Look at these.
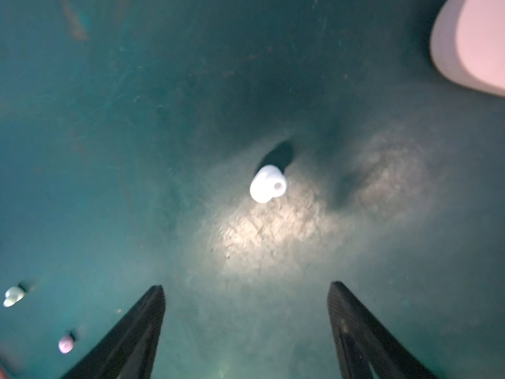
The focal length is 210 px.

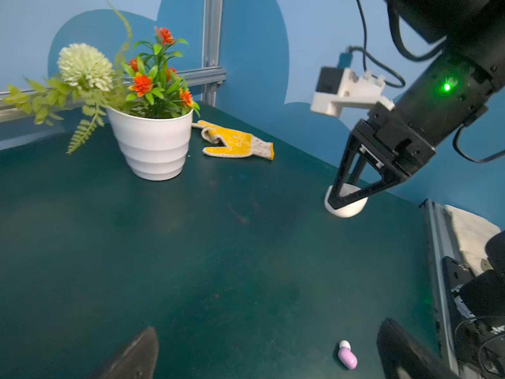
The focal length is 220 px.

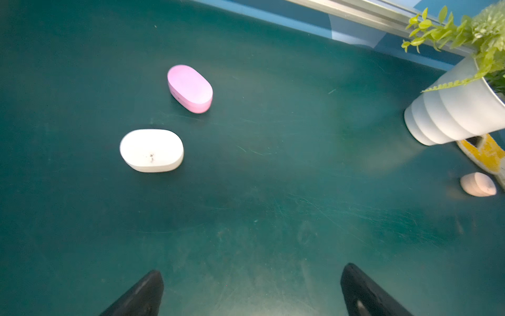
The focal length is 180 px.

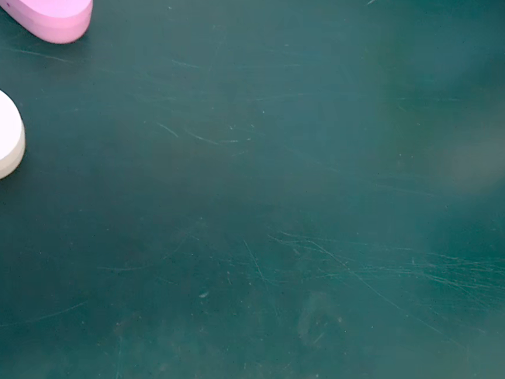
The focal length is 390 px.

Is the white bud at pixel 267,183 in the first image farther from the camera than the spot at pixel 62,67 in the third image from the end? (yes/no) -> no
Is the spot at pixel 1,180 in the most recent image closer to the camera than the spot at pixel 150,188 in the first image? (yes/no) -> no
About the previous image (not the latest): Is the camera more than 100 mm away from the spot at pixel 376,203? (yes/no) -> yes
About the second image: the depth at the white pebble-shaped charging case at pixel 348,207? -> 252 mm
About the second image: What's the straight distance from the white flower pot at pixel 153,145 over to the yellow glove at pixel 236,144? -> 229 mm
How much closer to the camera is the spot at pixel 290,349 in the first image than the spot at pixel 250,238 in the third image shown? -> 30 mm
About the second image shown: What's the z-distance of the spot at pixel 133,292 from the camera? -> 257 mm
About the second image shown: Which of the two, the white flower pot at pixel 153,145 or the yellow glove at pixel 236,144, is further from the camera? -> the yellow glove
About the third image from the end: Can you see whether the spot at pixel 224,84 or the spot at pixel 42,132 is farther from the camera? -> the spot at pixel 224,84
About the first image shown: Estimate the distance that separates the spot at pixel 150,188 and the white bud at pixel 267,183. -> 98 mm
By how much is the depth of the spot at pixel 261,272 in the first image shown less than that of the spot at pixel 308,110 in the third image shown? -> 144 mm
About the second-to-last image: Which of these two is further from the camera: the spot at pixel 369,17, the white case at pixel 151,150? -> the spot at pixel 369,17
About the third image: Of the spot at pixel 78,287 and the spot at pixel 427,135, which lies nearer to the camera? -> the spot at pixel 78,287
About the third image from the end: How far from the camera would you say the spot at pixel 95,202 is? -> 348 mm
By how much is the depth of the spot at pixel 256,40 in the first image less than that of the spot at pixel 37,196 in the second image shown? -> 234 mm
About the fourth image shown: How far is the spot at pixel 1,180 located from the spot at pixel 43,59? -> 70 mm
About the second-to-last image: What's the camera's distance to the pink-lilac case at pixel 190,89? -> 221 mm
